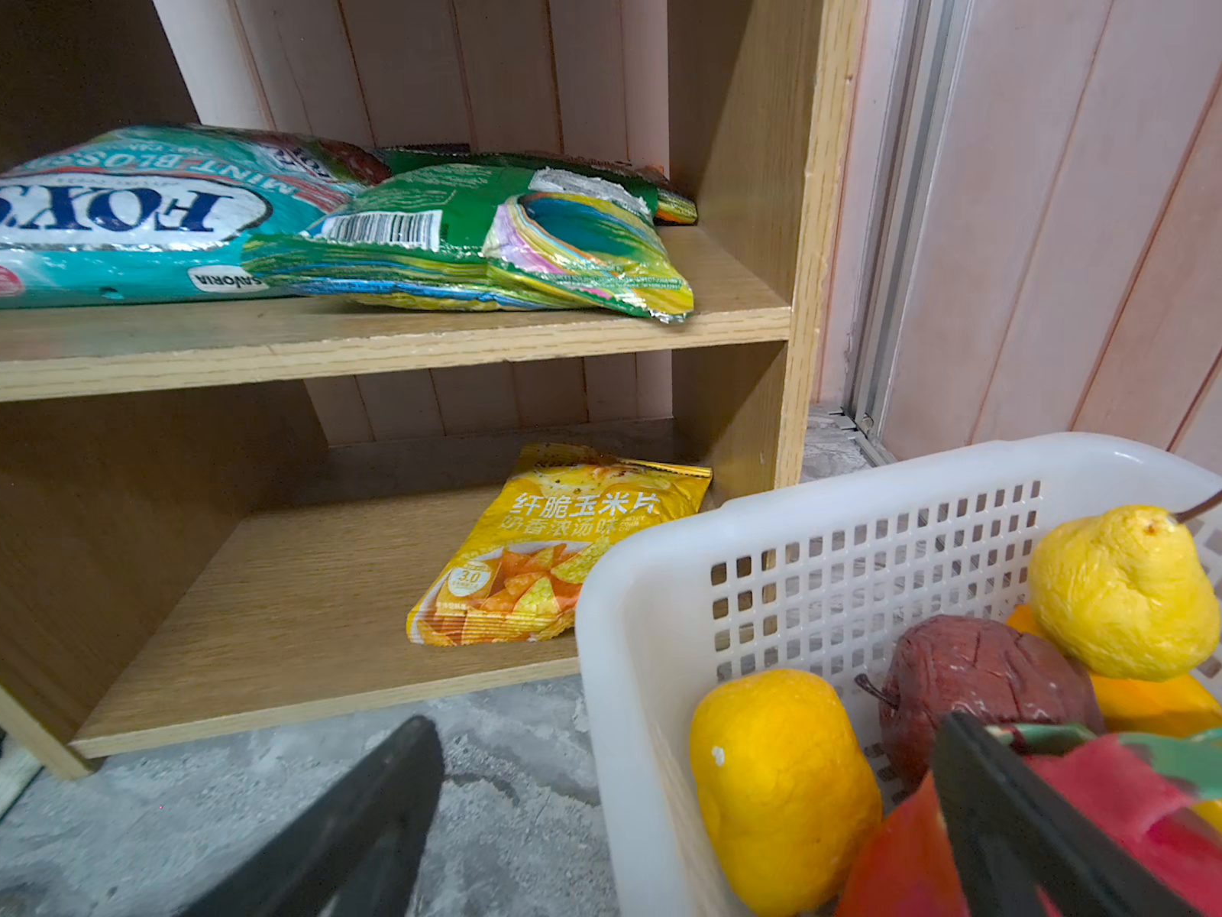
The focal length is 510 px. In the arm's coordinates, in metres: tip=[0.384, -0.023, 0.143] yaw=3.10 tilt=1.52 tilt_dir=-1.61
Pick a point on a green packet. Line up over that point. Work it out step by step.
Green packet: at (459, 237)
Spot straight below the gripper: (683, 832)
Offset right in the image ≈ -0.069 m
Offset up in the image ≈ 0.116 m
Image right, in the arm's axes = (cos(yaw), sin(yaw)) = (cos(3.10), sin(3.10)) = (-0.999, 0.042)
Image up, in the arm's axes = (-sin(yaw), cos(yaw)) = (-0.042, -0.999)
Move = offset right × image right + offset up × image up = -0.069 × (-0.999, 0.042) + 0.116 × (-0.042, -0.999) = (0.064, -0.119) m
New position = tip + move = (0.384, -0.023) + (0.064, -0.119) = (0.448, -0.142) m
Distance to move = √(0.064² + (-0.119)²) = 0.135 m
Lined up to begin with (within 0.02 m)? 0.135 ≥ 0.02, so no
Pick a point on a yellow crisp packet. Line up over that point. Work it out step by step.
Yellow crisp packet: at (577, 498)
Spot straight below the gripper: (683, 832)
Offset right in the image ≈ -0.064 m
Offset up in the image ≈ 0.194 m
Image right, in the arm's axes = (cos(yaw), sin(yaw)) = (cos(3.10), sin(3.10)) = (-0.999, 0.042)
Image up, in the arm's axes = (-sin(yaw), cos(yaw)) = (-0.042, -0.999)
Move = offset right × image right + offset up × image up = -0.064 × (-0.999, 0.042) + 0.194 × (-0.042, -0.999) = (0.056, -0.196) m
New position = tip + move = (0.384, -0.023) + (0.056, -0.196) = (0.440, -0.219) m
Distance to move = √(0.056² + (-0.196)²) = 0.204 m
Lined up to begin with (within 0.02 m)? 0.204 ≥ 0.02, so no
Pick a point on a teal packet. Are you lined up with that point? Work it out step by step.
Teal packet: at (128, 218)
Spot straight below the gripper: (683, 832)
Offset right in the image ≈ -0.184 m
Offset up in the image ≈ 0.129 m
Image right, in the arm's axes = (cos(yaw), sin(yaw)) = (cos(3.10), sin(3.10)) = (-0.999, 0.042)
Image up, in the arm's axes = (-sin(yaw), cos(yaw)) = (-0.042, -0.999)
Move = offset right × image right + offset up × image up = -0.184 × (-0.999, 0.042) + 0.129 × (-0.042, -0.999) = (0.178, -0.137) m
New position = tip + move = (0.384, -0.023) + (0.178, -0.137) = (0.562, -0.160) m
Distance to move = √(0.178² + (-0.137)²) = 0.225 m
Lined up (within 0.02 m)? 0.225 ≥ 0.02, so no
